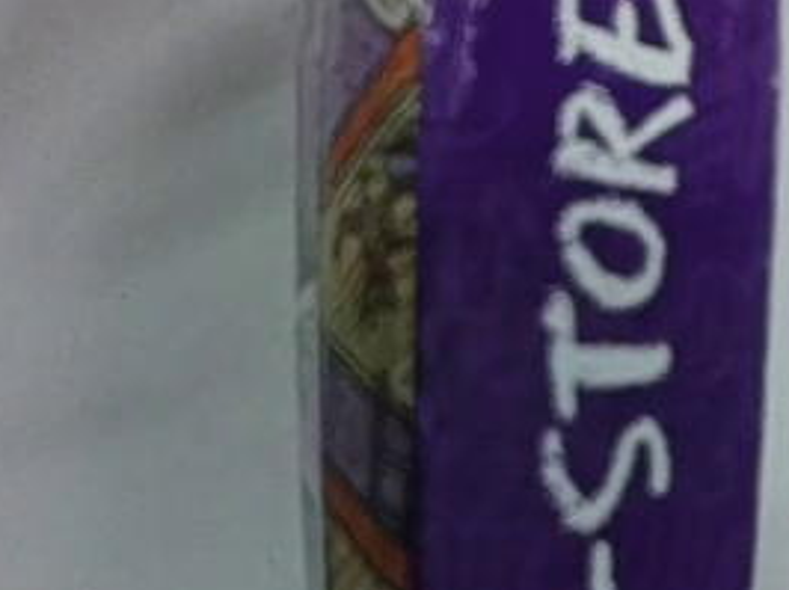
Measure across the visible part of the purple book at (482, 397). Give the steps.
Actual span ~ 2.1 cm
Opposite edges: (306, 397), (760, 397)
Span in pixels = 760 - 306 = 454 px
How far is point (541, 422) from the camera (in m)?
0.04
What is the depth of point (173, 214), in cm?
22.8
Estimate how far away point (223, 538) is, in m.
0.22
